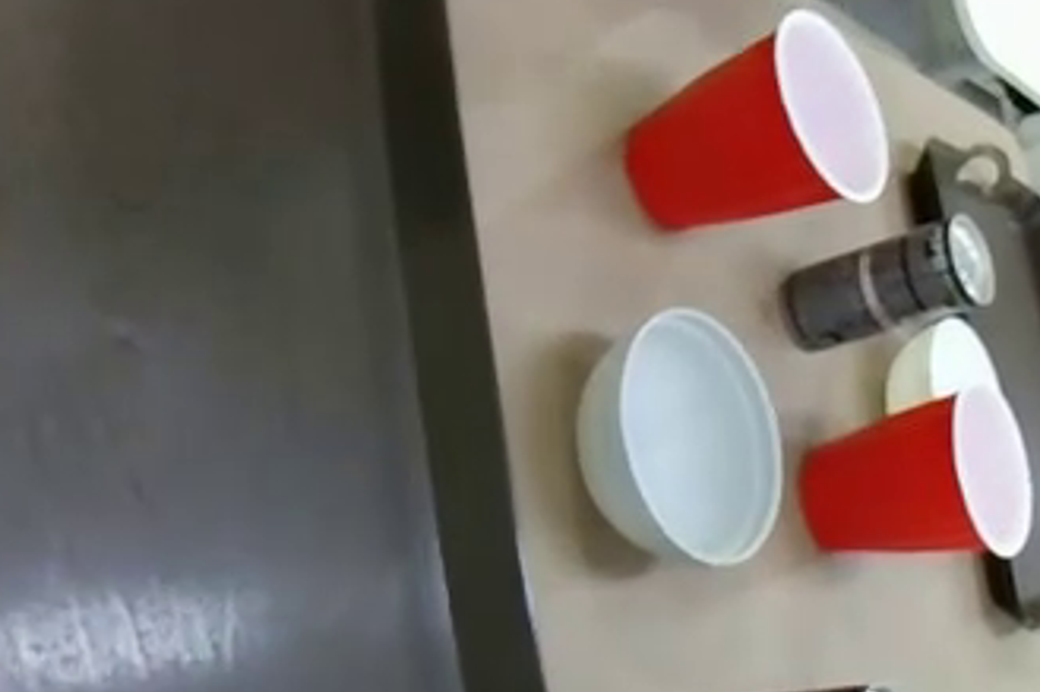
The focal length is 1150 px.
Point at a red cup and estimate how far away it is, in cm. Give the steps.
Pixel: (905, 481)
Opposite edges: (809, 525), (1024, 461)
Size in pixels = √((1024 − 809)² + (525 − 461)²) = 224 px
Actual size ≈ 13.8 cm
Distance = focal length × actual size ÷ size in pixels = 1150 × 13.8 ÷ 224 = 70.8 cm
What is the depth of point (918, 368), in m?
0.805
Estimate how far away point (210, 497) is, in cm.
37.4
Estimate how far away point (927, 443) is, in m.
0.642
